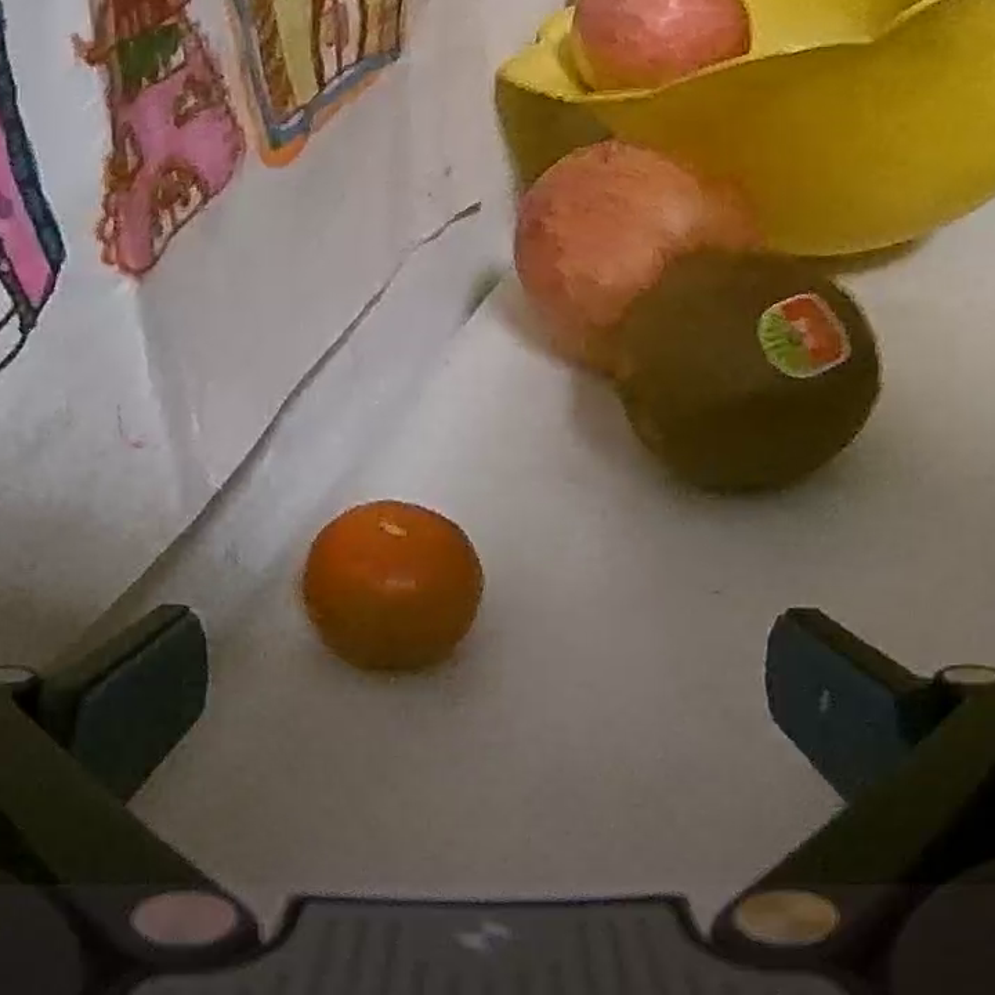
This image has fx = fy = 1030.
Report the point-to-point distance between the glossy small orange at column 390, row 583 and the white counter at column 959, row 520. Use inches. Return JSON.
=> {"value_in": 5.4}
Looking at the picture, what's the actual width of the glossy small orange in inches? Return JSON.
=> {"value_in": 1.3}
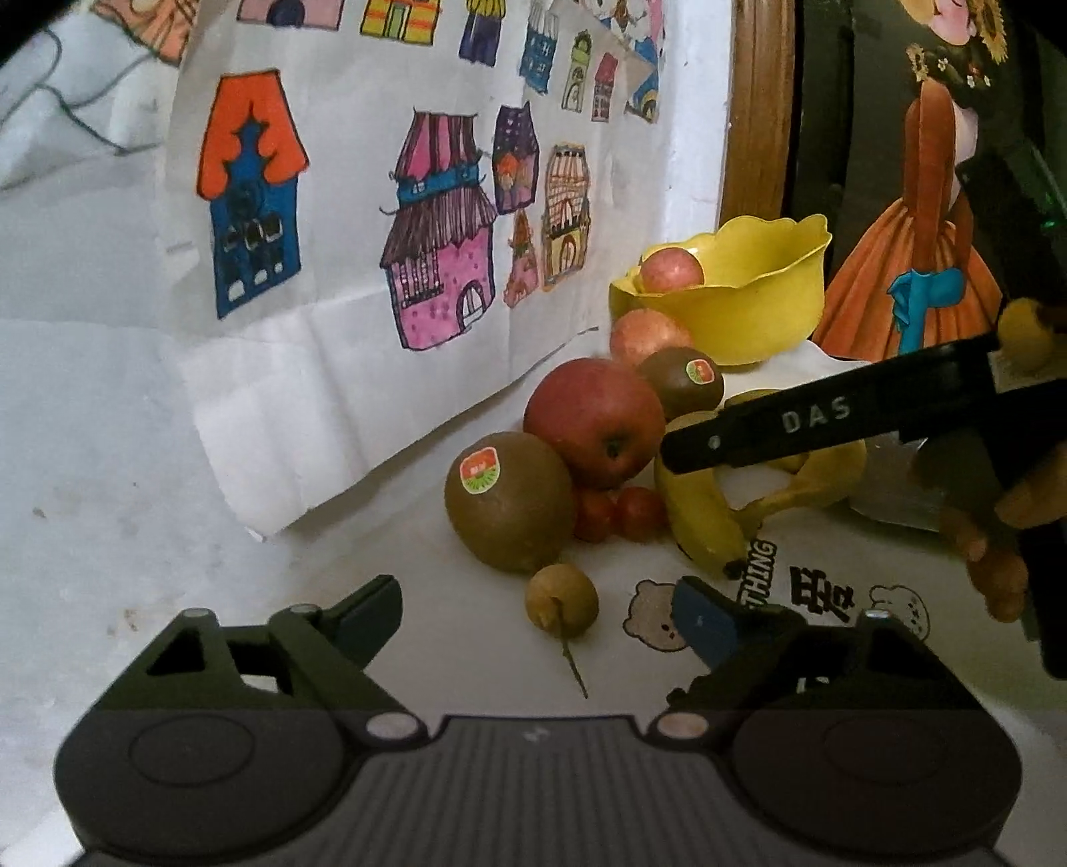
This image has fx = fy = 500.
Looking at the picture, what's the actual width of the small round brown fruit in inches? Return JSON.
=> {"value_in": 1.2}
